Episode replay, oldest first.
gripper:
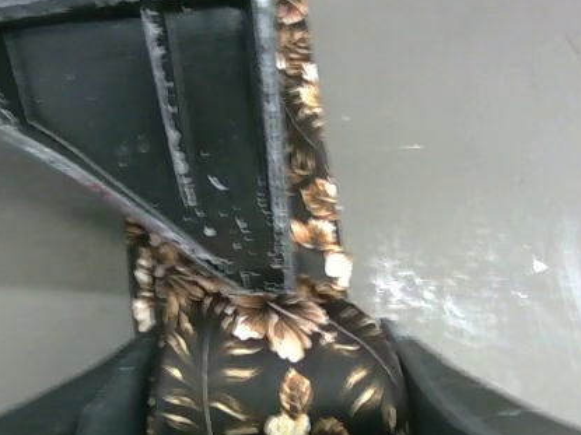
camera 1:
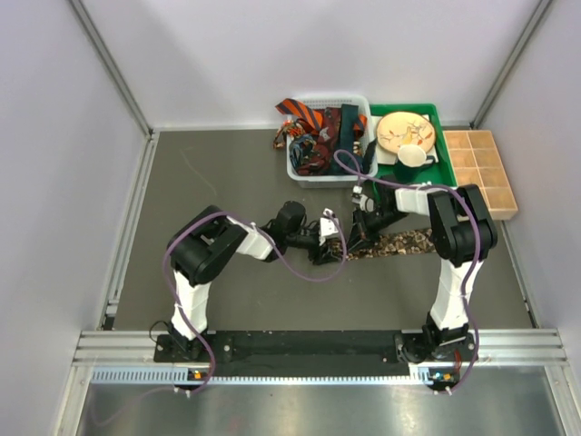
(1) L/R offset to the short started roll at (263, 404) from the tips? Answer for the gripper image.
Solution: left: 0.002 meters
